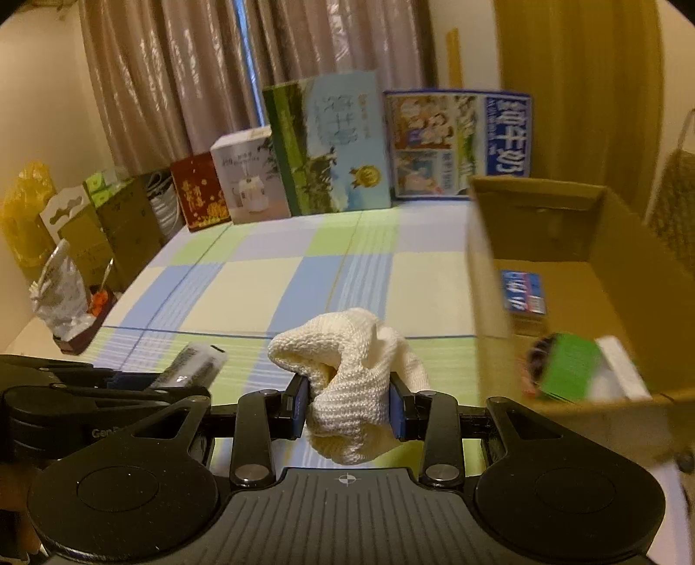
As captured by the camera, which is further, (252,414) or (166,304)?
(166,304)

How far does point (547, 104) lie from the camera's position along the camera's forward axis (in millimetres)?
514

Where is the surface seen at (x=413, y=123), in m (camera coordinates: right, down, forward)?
(0.126, -0.330, 0.531)

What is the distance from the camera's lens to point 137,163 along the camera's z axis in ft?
5.01

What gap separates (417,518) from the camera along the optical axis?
0.04 metres

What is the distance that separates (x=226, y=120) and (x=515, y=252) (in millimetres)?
1479

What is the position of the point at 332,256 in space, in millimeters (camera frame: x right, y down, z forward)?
(-21, -71, 516)

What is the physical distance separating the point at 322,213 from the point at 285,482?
2.035 feet

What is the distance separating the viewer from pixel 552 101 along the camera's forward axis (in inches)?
19.95

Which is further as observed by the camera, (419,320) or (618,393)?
(419,320)

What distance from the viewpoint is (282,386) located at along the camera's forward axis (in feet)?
1.11

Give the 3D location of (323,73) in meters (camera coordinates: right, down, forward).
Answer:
(-0.100, -1.013, 1.188)

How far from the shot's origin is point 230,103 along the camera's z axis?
126.4cm

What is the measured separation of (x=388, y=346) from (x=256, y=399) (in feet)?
0.19

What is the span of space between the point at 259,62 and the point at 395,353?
152.1 cm

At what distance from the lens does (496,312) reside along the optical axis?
0.716ft

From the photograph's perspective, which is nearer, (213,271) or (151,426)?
(151,426)

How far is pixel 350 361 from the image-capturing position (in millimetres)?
119

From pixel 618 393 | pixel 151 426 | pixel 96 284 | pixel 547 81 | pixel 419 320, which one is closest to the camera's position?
pixel 151 426

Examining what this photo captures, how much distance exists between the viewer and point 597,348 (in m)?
0.17

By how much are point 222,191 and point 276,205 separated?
12.2 cm

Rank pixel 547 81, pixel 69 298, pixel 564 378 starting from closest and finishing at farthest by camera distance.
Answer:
pixel 564 378 → pixel 547 81 → pixel 69 298

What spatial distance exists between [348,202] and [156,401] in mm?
546
